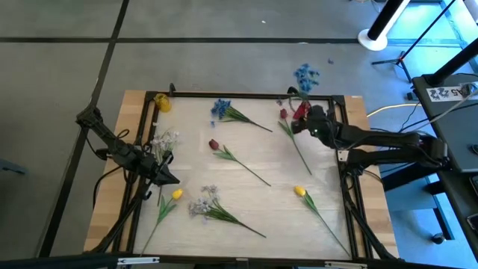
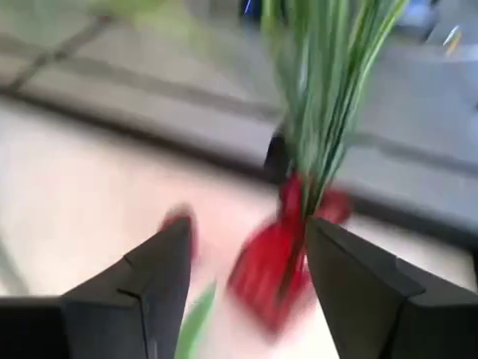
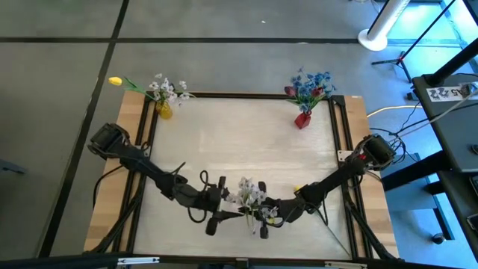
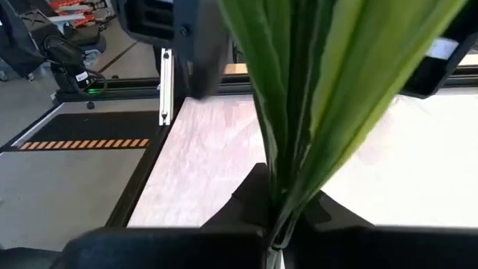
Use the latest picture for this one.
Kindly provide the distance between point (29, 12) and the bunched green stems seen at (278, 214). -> Around 24.3 inches
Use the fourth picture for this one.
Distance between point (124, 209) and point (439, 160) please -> Around 16.3 inches
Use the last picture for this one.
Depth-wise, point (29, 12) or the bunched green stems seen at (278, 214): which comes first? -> The bunched green stems seen at (278, 214)
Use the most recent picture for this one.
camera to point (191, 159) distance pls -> Around 14.8 inches
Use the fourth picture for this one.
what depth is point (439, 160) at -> Around 13.3 inches
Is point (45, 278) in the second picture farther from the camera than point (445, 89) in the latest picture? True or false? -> False
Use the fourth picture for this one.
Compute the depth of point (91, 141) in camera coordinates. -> Around 72.8 inches
